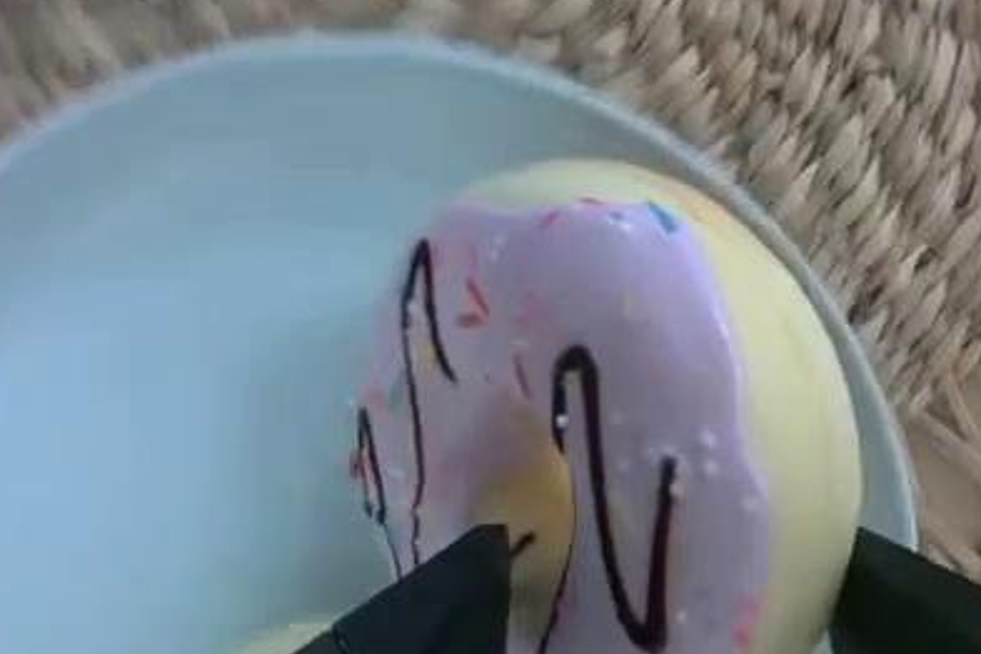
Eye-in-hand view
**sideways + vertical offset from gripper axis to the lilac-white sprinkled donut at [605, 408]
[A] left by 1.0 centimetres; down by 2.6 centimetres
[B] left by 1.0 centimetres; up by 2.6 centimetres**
B

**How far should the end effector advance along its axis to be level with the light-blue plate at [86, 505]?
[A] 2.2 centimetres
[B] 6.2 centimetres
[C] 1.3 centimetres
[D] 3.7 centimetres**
D

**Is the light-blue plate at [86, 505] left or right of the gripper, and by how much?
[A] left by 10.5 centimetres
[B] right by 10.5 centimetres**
A

